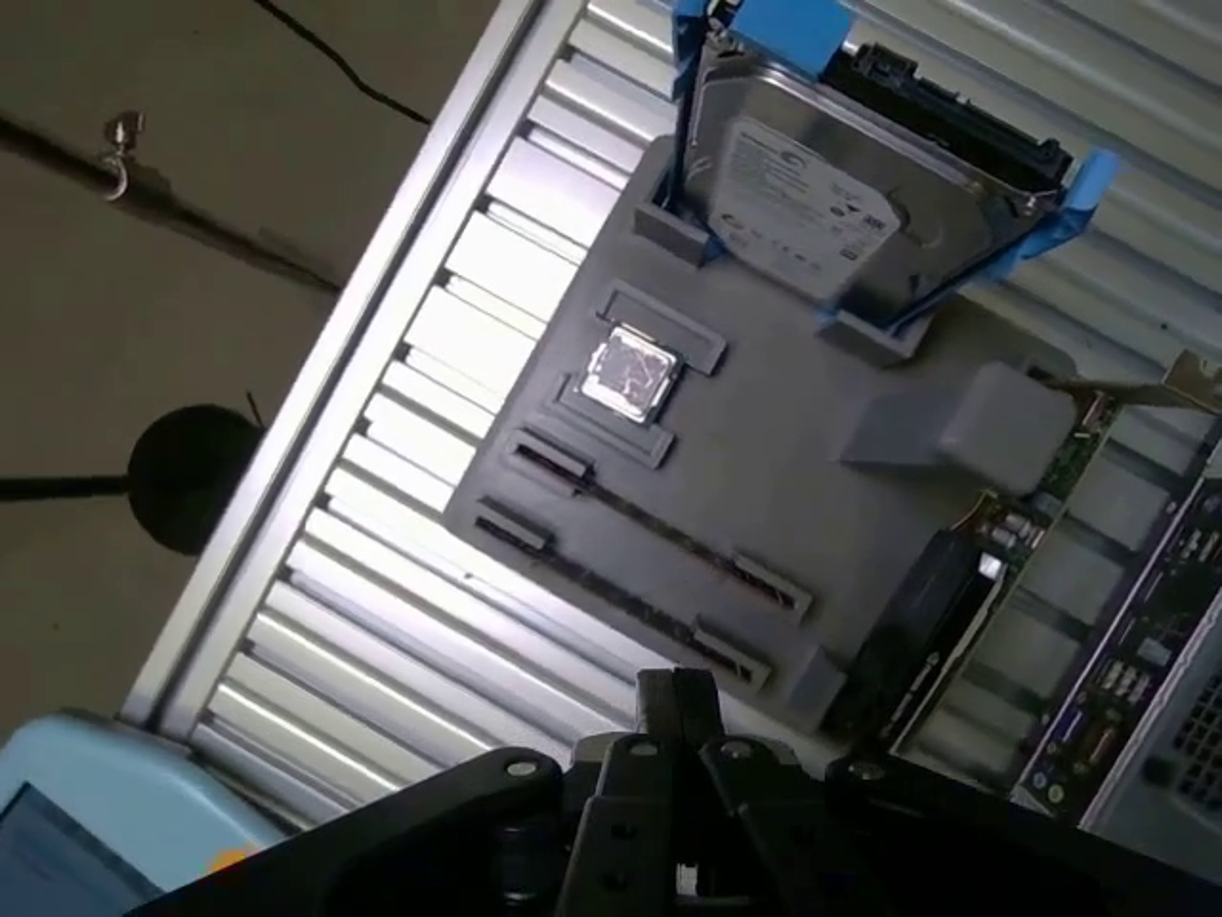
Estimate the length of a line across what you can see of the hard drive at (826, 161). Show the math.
Real span: about 9.7 cm
Opposite edges: (697, 89), (990, 253)
Apparent span = sqrt((990 - 697)^2 + (253 - 89)^2) = 336 px
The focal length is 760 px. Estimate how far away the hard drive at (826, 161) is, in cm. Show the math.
Distance = focal length * real span / apparent span = 760 * 9.7 / 336 = 21.9 cm
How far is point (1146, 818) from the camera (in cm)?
26.2
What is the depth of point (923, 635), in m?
0.271
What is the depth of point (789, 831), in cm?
9.1
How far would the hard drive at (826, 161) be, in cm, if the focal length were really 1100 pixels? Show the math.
Distance = focal length * real span / apparent span = 1100 * 9.7 / 336 = 31.8 cm
